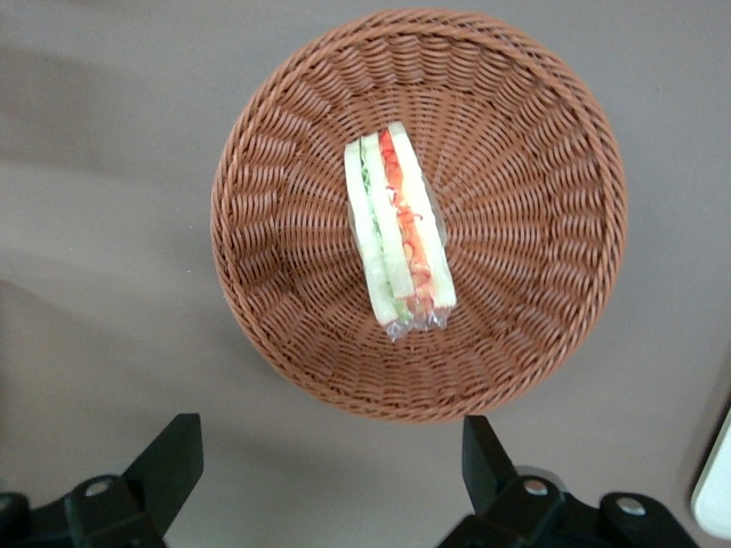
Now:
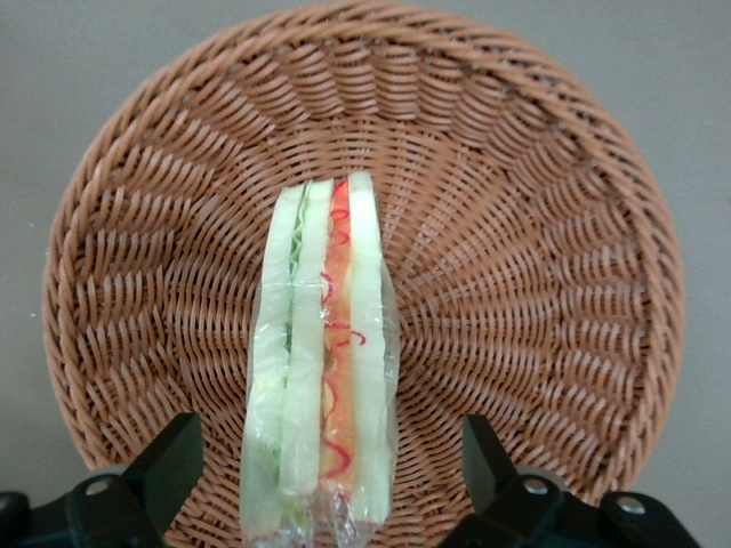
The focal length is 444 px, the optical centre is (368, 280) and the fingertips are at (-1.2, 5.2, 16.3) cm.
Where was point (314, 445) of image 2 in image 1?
[408, 273]
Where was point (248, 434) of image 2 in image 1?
[368, 274]
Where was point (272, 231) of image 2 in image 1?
[347, 171]
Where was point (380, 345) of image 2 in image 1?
[432, 218]
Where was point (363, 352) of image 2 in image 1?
[423, 224]
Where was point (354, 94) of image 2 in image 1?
[379, 72]
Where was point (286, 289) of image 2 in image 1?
[366, 201]
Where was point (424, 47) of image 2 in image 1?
[422, 33]
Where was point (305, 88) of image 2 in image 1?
[348, 75]
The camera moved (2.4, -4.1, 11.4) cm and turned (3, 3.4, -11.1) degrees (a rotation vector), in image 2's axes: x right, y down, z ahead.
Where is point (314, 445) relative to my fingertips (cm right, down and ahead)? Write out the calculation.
Same point in image 1: (408, 273)
Lens distortion: small
With the camera's turn undone = (408, 273) rotated by (-3, -3.4, 11.1) degrees = (380, 301)
Disparity in y = 301 − 445 = -144 px
Pixels from centre = 301 − 280 = 21 px
Depth = (focal length × move down − pixels from centre × move ahead) / disparity = (444 × (-4.1) − 21 × 11.4) / (-144) = (-1820.4 − 239.4) / (-144) = -2059.8 / (-144) = 14.3 cm
Right of the camera = (x − centre x) × depth / focal length = (314 − 368) × 14.3 / 444 = -1.7 cm
Down from the camera = (y − centre y) × depth / focal length = (445 − 280) × 14.3 / 444 = 5.3 cm
Offset = (right, down, depth) − fingertips = (-1.7, 5.3, 14.3) − (-1.2, 5.2, 16.3) = (-0.5, 0.1, -2.0) cm
Would the fingertips close on that exact spot? yes
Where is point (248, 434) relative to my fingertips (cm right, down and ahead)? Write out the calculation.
Same point in image 1: (368, 274)
Lens distortion: small
With the camera's turn undone = (368, 274) rotated by (-3, -3.4, 11.1) degrees = (341, 295)
Disparity in y = 295 − 434 = -139 px
Pixels from centre = 295 − 280 = 15 px
Depth = (focal length × move down − pixels from centre × move ahead) / disparity = (444 × (-4.1) − 15 × 11.4) / (-139) = (-1820.4 − 171) / (-139) = -1991.4 / (-139) = 14.3 cm
Right of the camera = (x − centre x) × depth / focal length = (248 − 368) × 14.3 / 444 = -3.9 cm
Down from the camera = (y − centre y) × depth / focal length = (434 − 280) × 14.3 / 444 = 5.0 cm
Offset = (right, down, depth) − fingertips = (-3.9, 5.0, 14.3) − (-1.2, 5.2, 16.3) = (-2.7, -0.2, -2.0) cm
Would the fingertips close on that exact spot? maybe
